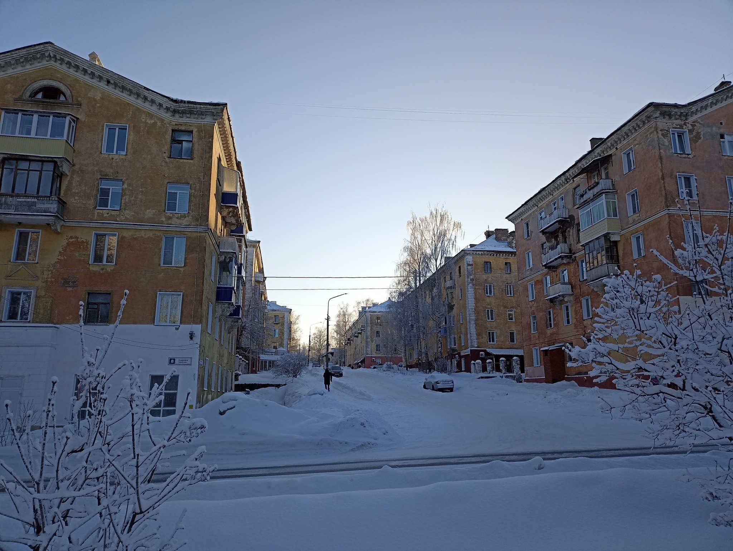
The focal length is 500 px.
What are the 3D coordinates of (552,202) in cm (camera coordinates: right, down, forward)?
(1486, -585, 4012)

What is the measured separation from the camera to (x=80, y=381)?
4027 millimetres

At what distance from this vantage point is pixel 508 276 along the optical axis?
59.1 m

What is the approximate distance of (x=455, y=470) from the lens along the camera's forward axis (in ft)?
25.5

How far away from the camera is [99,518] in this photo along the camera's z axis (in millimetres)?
4109

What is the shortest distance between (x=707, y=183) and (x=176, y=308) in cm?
2956

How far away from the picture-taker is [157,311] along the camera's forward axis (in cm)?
2495

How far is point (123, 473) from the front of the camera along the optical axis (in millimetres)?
3496

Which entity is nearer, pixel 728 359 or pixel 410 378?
pixel 728 359

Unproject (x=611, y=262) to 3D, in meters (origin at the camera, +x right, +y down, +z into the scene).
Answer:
(15.28, -0.79, 31.27)

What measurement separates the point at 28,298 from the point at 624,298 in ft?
88.1

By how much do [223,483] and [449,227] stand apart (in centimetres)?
4767

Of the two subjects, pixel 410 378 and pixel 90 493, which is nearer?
pixel 90 493

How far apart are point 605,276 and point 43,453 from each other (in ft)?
105

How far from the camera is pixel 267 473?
36.9 feet

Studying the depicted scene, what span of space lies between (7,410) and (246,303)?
4969cm

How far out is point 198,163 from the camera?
27.1 meters

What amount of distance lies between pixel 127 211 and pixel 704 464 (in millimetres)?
25805

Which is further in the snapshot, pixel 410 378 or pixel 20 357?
pixel 410 378

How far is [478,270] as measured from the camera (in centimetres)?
5859

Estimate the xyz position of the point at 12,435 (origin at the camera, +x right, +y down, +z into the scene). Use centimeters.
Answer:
(-247, 111, 351)

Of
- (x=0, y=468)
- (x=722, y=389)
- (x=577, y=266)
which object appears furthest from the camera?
(x=577, y=266)

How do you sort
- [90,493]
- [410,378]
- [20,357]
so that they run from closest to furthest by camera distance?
[90,493] < [20,357] < [410,378]
